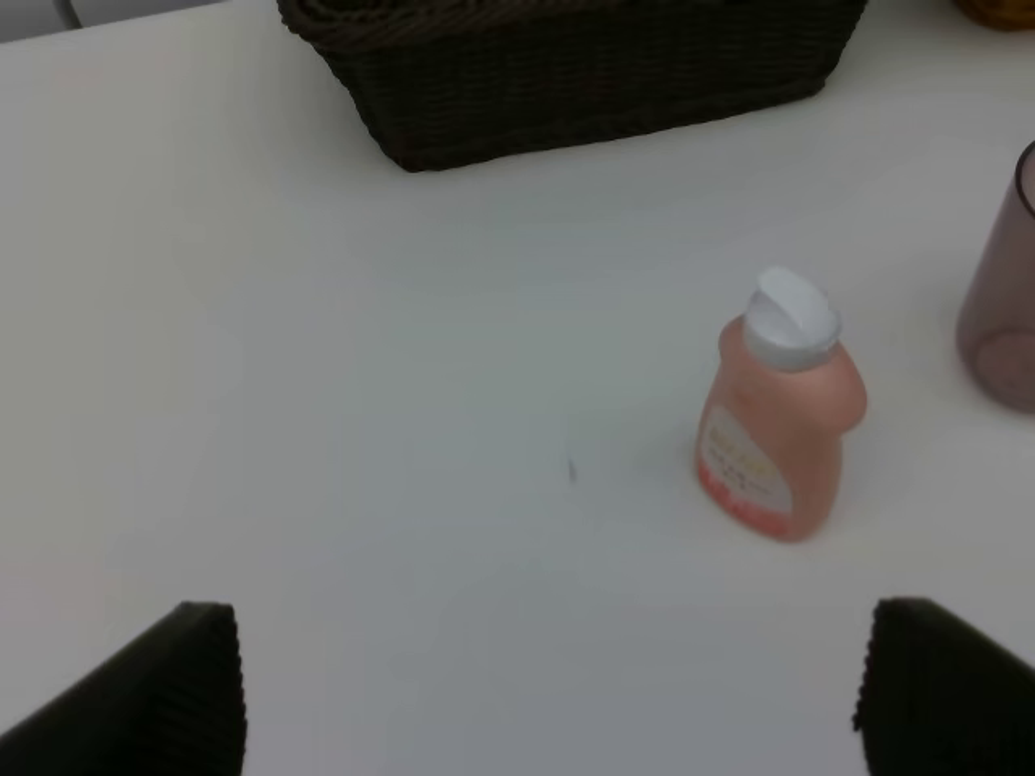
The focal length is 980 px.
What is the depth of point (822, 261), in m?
0.452
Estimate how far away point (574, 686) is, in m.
0.343
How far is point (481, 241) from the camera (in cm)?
46.7
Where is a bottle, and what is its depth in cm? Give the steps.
Location: (777, 429)
Endpoints: (713, 380), (852, 429)
Size in pixels = √((852 - 713)² + (429 - 380)²) = 147 px
Real size ≈ 4.9 cm
Distance = focal length × real size / size in pixels = 980 × 4.9 / 147 = 32.7 cm
